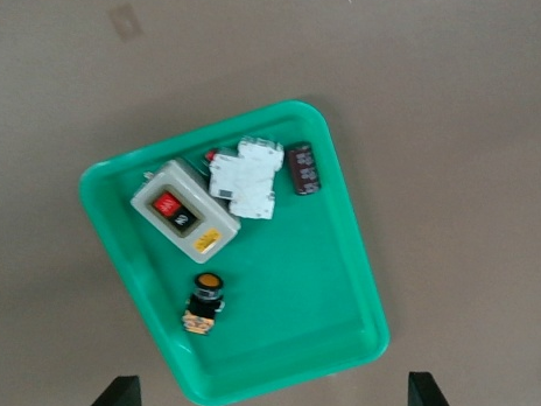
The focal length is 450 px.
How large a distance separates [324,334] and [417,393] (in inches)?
17.48

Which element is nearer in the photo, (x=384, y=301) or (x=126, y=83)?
(x=126, y=83)

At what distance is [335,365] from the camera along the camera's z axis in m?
0.546

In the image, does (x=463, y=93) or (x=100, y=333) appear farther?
(x=100, y=333)

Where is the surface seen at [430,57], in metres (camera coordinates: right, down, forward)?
(0.163, -0.147, 0.449)

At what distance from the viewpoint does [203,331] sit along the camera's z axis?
1.733 ft

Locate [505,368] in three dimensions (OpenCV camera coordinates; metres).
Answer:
(0.317, 0.223, 0.579)

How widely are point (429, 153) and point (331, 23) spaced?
0.171 meters

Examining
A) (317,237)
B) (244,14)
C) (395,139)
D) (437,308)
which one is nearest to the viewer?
(244,14)

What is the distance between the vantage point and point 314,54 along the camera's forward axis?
17.69 inches

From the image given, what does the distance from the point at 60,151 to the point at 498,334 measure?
1.857ft

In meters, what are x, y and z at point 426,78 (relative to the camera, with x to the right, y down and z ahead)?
(0.160, -0.128, 0.455)

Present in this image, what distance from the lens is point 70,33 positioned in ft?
1.466

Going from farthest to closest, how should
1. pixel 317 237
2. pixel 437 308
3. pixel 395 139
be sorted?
pixel 437 308 → pixel 317 237 → pixel 395 139

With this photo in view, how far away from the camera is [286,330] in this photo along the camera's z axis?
0.558 meters

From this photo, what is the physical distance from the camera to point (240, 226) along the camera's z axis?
1.678ft

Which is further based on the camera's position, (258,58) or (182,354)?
(182,354)

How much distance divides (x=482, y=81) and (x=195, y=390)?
48.8cm

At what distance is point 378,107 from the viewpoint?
466 millimetres

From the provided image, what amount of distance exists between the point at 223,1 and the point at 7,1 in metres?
0.198

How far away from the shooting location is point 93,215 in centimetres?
48.3

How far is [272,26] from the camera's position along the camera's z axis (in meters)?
0.441

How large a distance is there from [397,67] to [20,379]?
1.926 ft
